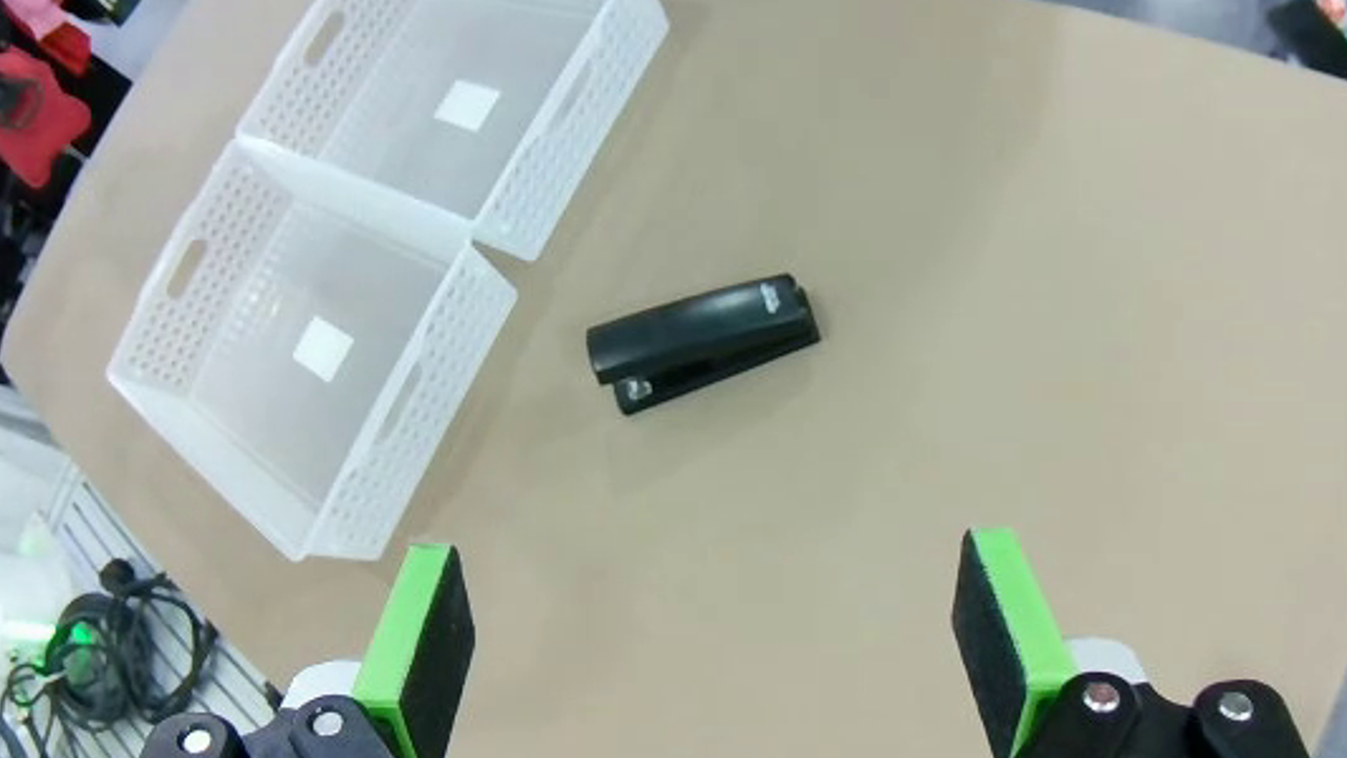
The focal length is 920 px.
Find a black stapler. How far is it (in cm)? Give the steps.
Position in the image: (655, 354)
Opposite edges: (597, 375), (806, 306)
Apparent size = sqrt((806 - 597)**2 + (375 - 306)**2) = 220 px
Real size ~ 11.2 cm
Depth = focal length * real size / apparent size = 920 * 11.2 / 220 = 46.8 cm
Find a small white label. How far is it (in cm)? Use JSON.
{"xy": [471, 102], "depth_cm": 65.7}
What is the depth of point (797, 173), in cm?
53.2
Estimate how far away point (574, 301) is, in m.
0.555
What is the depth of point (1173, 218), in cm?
43.7
